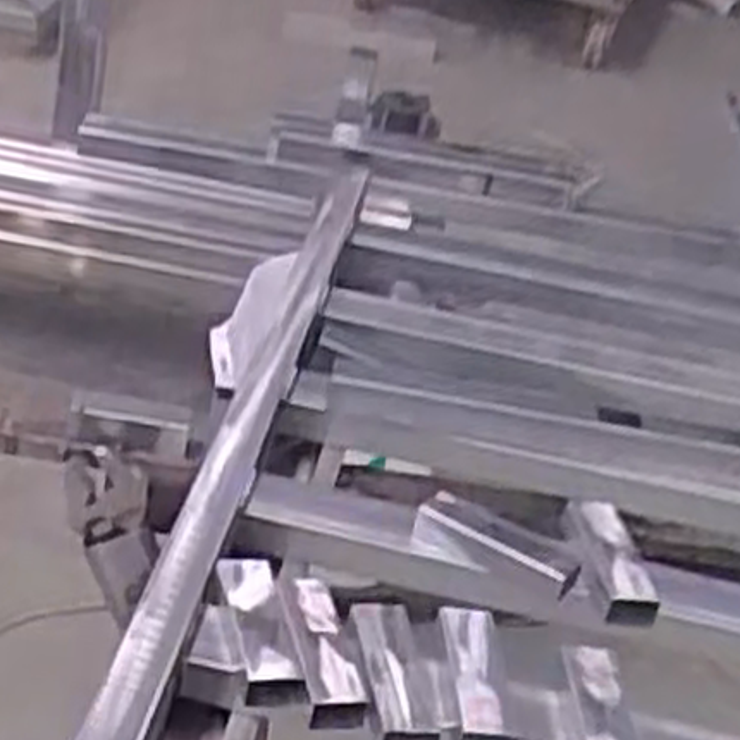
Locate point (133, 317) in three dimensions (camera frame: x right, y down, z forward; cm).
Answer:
(-42.9, -9.6, 249.8)

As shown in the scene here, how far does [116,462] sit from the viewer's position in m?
1.001

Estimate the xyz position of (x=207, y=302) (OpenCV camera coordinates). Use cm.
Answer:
(-27.9, -11.6, 237.8)

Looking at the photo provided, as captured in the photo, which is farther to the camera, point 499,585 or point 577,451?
point 577,451

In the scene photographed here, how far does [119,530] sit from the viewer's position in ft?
3.313

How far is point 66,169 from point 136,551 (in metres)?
1.544

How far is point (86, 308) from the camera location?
249.2 cm

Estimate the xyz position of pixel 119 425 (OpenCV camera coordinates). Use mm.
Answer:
(-188, 41, 1030)

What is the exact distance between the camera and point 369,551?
851mm

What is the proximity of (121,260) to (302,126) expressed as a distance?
988mm

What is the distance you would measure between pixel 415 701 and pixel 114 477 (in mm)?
367

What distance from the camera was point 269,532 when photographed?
0.857m

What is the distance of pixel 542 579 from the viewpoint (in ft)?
2.745

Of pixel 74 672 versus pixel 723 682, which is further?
pixel 74 672

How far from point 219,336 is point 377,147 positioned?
43.9 cm

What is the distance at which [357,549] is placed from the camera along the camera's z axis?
85.4 centimetres

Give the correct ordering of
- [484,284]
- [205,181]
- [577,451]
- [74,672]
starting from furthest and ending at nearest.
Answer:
1. [205,181]
2. [74,672]
3. [484,284]
4. [577,451]

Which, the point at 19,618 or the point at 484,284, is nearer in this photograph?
the point at 484,284

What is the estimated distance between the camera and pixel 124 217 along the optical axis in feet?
7.606

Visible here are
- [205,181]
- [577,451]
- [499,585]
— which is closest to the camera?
[499,585]

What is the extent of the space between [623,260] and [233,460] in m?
0.561

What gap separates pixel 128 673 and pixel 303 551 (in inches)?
7.80

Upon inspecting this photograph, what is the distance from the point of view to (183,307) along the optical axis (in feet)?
7.902
